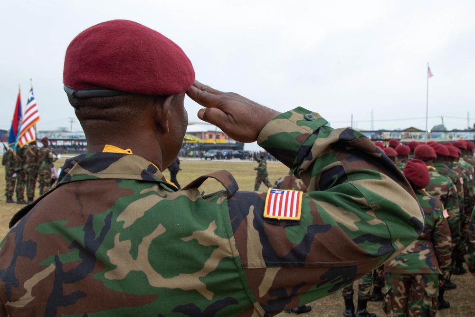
I want to know how far the camouflage uniform jacket @ (426, 244) is from the camera. A rough figure will do. Write numbers in words.
Four hundred fifty-five centimetres
